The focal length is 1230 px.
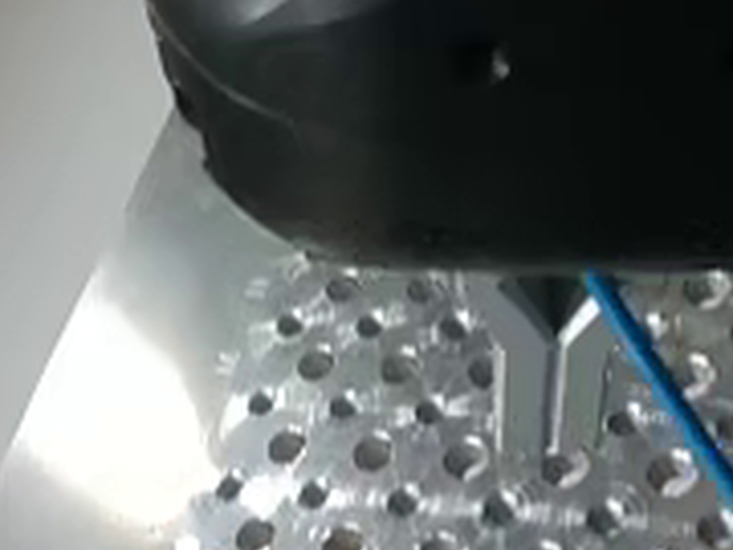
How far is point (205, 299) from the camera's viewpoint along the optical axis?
28.6 centimetres

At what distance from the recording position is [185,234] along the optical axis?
0.993 feet

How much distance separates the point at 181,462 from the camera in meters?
0.261

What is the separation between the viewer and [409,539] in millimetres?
228

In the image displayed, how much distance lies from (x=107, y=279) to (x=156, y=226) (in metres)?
0.018

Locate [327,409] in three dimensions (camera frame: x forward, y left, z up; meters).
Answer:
(0.253, 0.008, -0.028)

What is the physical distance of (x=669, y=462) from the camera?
213mm

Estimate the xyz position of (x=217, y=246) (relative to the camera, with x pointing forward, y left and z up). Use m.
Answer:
(0.295, 0.035, 0.007)

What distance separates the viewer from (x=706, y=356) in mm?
221

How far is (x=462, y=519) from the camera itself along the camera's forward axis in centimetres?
22.5

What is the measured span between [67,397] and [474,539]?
110mm

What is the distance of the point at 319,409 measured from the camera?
10.01 inches

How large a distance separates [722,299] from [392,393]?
0.067 metres

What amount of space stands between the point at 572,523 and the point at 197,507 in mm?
80

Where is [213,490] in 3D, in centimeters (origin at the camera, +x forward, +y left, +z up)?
(25.3, 3.1, -4.4)

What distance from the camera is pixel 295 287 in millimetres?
277
